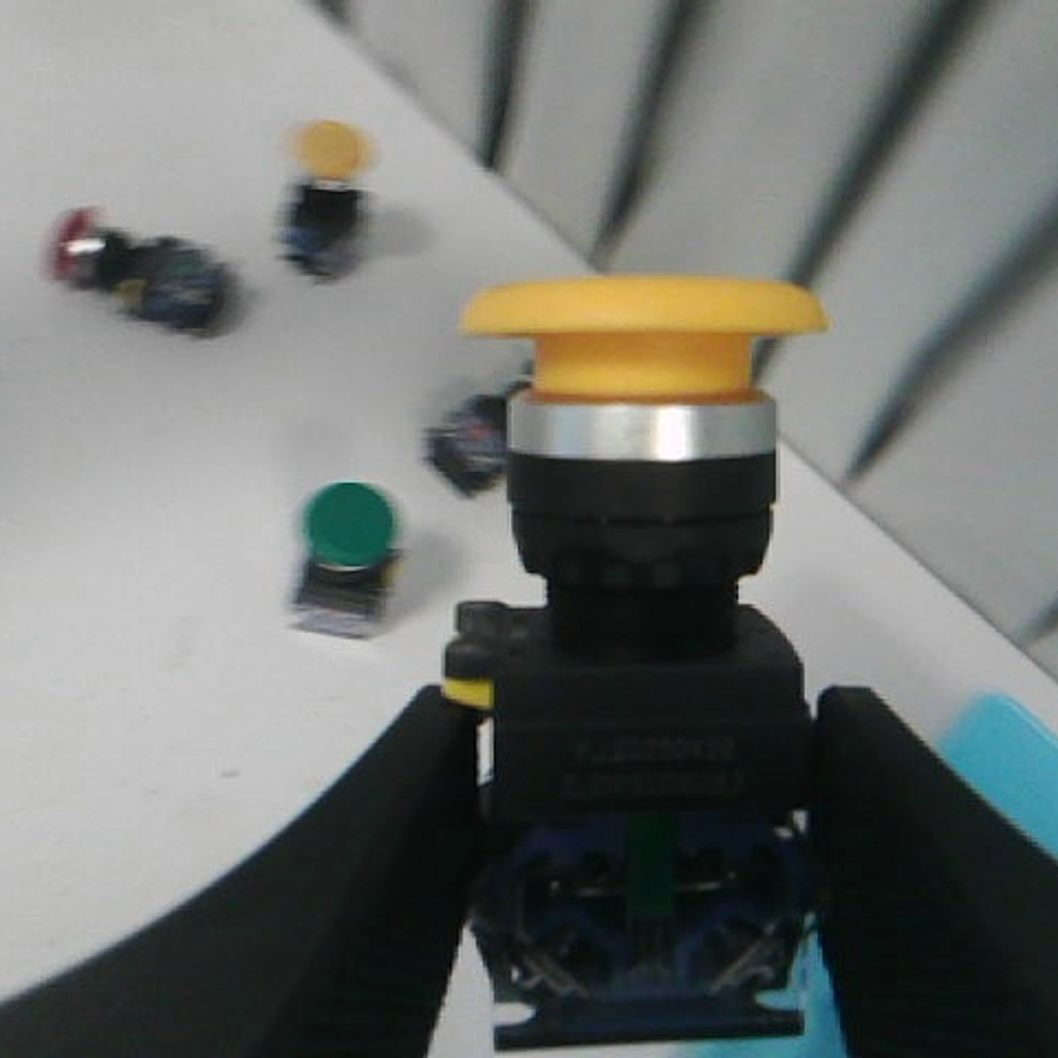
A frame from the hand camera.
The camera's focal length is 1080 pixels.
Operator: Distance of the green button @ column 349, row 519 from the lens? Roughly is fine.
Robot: 17 inches.
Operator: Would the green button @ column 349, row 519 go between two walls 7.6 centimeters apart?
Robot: Yep.
